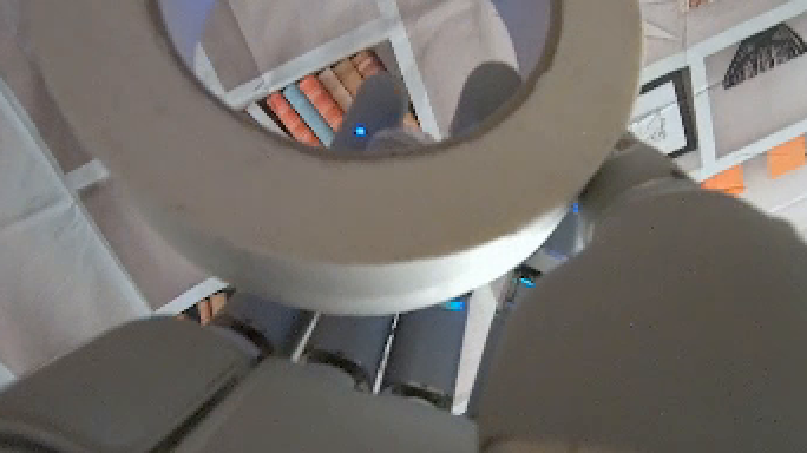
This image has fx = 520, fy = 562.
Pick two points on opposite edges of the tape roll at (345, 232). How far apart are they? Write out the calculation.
Real span ≈ 10.1 cm
Edges: (43, 71), (638, 71)
Span in pixels = 638 − 43 = 595 px
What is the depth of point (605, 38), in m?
0.10
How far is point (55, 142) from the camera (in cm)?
51.8
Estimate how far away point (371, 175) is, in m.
0.08
